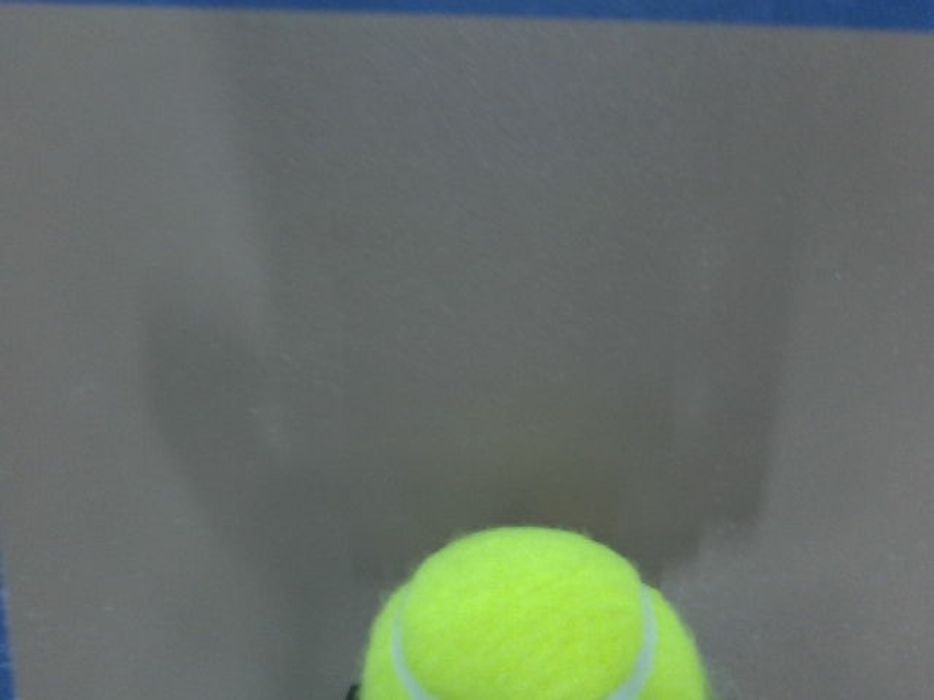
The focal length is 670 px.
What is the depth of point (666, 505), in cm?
16.6
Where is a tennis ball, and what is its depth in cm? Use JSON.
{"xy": [517, 613], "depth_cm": 12.9}
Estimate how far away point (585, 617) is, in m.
0.126
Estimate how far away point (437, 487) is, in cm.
16.6
